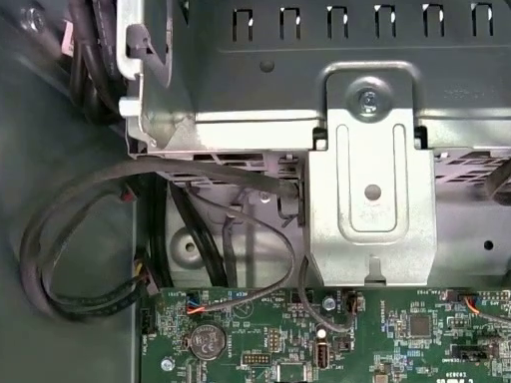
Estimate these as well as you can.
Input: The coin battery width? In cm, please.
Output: 2.2
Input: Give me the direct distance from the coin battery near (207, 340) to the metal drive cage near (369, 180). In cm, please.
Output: 13.2
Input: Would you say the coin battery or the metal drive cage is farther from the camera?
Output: coin battery
